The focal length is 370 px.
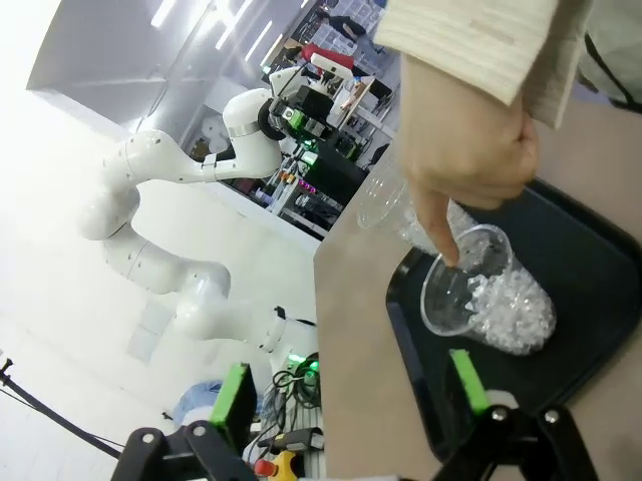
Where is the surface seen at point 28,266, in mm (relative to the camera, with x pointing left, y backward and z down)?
(1578, -1581, 78)

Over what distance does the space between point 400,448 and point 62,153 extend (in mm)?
1855

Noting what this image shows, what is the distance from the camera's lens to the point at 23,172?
142.0cm

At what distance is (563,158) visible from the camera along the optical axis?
1.181 feet

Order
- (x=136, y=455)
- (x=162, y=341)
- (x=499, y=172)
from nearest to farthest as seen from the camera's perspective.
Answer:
(x=136, y=455)
(x=499, y=172)
(x=162, y=341)

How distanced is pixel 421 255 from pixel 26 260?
201.4cm

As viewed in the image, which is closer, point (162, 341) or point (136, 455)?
point (136, 455)

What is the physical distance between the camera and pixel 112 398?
193.0cm

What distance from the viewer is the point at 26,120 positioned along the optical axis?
53.11 inches

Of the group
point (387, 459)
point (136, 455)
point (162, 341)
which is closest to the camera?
point (136, 455)

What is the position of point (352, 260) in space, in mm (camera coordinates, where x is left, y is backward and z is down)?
(-93, -904, 20)

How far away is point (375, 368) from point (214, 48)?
4.589m

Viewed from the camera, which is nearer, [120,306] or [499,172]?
[499,172]

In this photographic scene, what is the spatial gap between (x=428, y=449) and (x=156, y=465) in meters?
0.342

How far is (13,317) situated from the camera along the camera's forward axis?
1.631 metres

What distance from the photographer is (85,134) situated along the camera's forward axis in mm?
1454

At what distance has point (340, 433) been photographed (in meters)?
0.521

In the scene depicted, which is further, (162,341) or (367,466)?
(162,341)

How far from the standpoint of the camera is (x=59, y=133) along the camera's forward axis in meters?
1.418

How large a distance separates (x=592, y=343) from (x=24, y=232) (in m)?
2.203

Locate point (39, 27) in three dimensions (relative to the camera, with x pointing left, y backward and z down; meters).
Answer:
(1.540, -1.319, -1.256)

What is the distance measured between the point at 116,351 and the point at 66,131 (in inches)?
48.89

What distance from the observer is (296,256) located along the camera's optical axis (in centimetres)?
193.2
